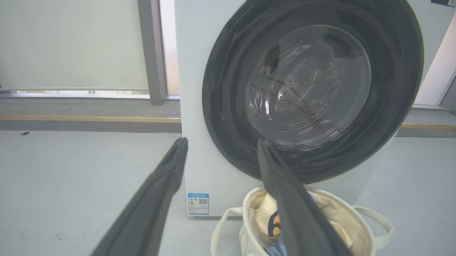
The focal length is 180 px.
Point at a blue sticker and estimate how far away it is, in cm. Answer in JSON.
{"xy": [198, 199], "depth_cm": 58.8}
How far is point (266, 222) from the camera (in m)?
0.47
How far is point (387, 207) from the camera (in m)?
0.73
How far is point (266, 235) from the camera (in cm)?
46.7
